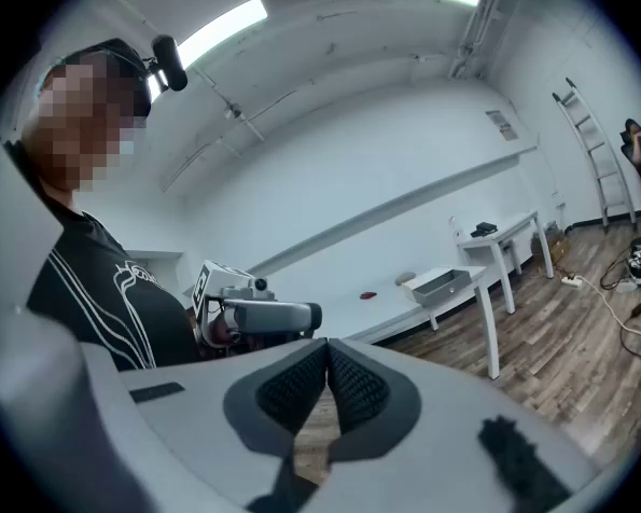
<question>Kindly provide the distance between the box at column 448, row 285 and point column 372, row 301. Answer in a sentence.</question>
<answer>I'd say 1.9 feet.</answer>
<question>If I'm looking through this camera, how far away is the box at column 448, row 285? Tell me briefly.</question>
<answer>1.8 feet from the camera.</answer>
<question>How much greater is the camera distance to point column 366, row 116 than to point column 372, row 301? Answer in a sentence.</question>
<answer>I'd say 1.6 feet.</answer>
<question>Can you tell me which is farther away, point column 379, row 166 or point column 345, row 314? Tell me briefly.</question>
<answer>Probably point column 379, row 166.</answer>
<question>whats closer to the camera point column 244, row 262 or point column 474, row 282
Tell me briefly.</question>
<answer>Looks like point column 474, row 282.</answer>
